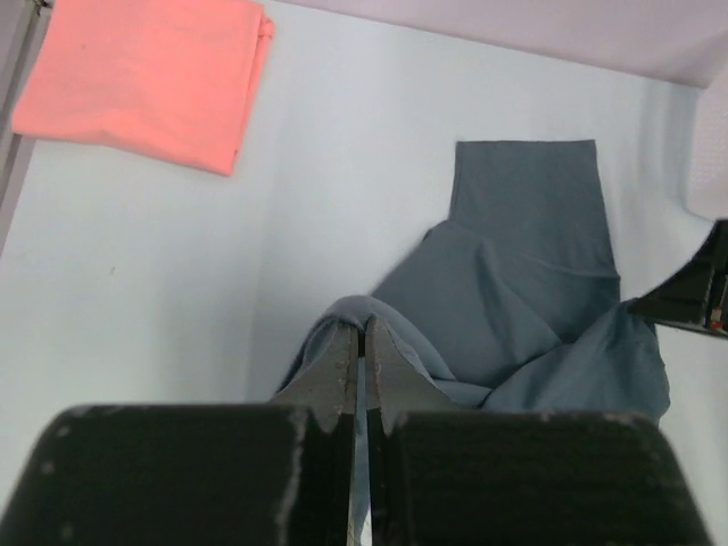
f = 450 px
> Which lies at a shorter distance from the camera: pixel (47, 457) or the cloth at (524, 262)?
Pretty sure it's pixel (47, 457).
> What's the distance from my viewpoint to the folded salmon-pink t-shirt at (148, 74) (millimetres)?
It's roughly 488 millimetres from the lens.
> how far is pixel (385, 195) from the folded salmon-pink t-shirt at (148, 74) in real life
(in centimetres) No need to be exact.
Around 29 centimetres, point to point.
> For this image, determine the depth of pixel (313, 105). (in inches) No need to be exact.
21 inches from the camera.
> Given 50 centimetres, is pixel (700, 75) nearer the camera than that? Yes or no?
No.
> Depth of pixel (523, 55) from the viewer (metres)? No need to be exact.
I'd say 0.62 metres.
